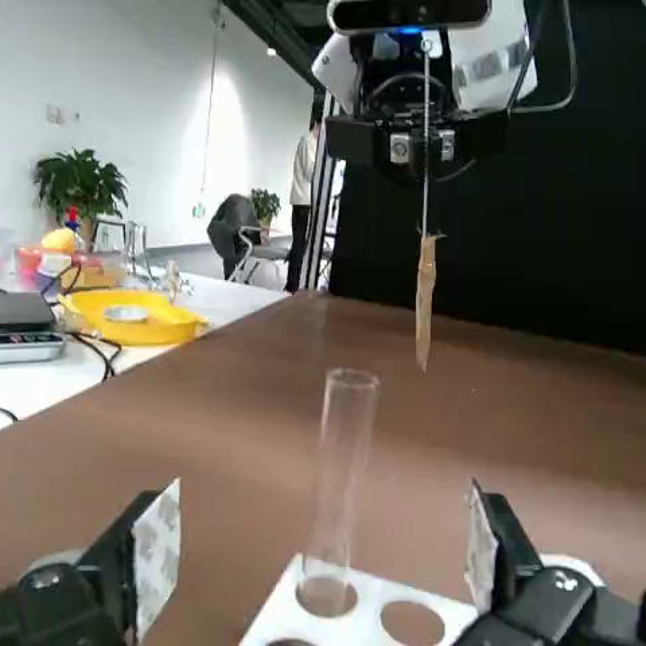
### how should u move the fingers to reach the rack at (370, 615) (side, height, depth)
Use millimeters.
Right 14 mm, down 52 mm and forward 19 mm.

